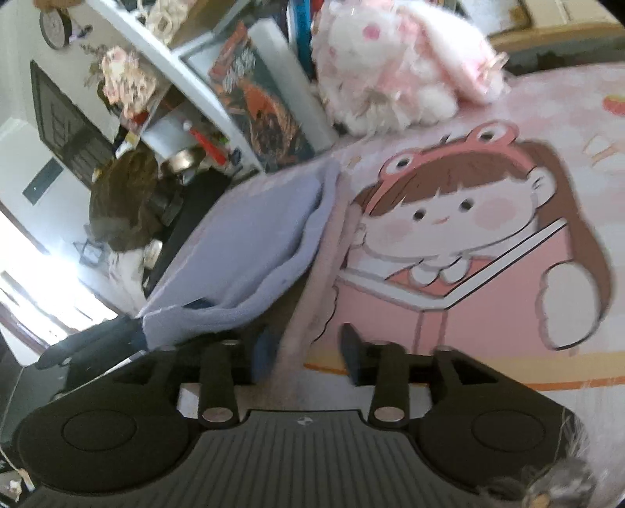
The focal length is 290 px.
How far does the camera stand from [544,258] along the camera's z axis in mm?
112

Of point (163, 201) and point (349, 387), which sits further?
point (163, 201)

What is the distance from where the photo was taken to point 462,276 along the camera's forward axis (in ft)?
0.47

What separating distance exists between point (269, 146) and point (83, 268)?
8.228 feet

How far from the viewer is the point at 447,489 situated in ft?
0.11

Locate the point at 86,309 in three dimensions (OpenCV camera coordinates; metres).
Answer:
(-1.985, 0.451, 2.128)

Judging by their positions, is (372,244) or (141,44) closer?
(372,244)

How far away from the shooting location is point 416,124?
0.931 feet

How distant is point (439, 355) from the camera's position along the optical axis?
8.0 centimetres

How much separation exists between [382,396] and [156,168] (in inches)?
30.81

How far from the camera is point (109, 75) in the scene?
0.47 m

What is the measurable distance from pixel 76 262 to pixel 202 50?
95.49 inches

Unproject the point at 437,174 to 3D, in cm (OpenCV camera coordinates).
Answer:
(11.1, -7.0, 21.3)

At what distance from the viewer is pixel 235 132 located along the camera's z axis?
0.51 metres

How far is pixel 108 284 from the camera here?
2.23 m

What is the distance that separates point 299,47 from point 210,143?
1.061 ft

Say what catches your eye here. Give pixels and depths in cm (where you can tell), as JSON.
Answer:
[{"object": "cartoon girl", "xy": [460, 234], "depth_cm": 16.2}, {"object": "fleece garment", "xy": [258, 234]}]

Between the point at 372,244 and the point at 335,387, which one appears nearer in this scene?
the point at 335,387
